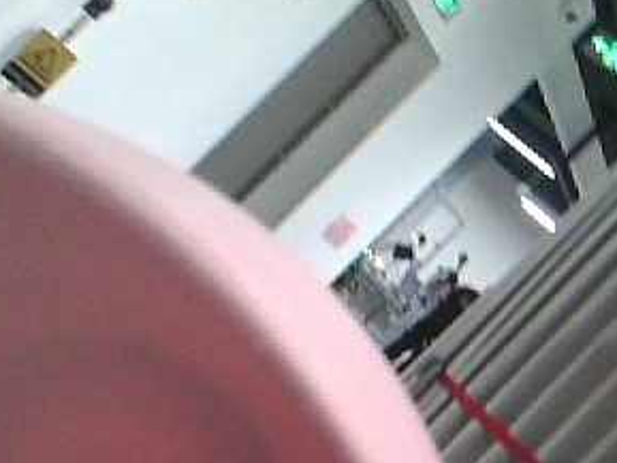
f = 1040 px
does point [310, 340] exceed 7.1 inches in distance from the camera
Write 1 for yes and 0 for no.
0
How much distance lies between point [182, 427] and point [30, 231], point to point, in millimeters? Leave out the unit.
38
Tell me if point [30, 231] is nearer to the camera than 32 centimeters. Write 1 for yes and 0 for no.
1
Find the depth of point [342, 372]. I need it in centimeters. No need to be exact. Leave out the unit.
10
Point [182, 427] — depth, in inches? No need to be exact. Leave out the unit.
6
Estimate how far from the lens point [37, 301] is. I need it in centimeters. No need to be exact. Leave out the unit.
16
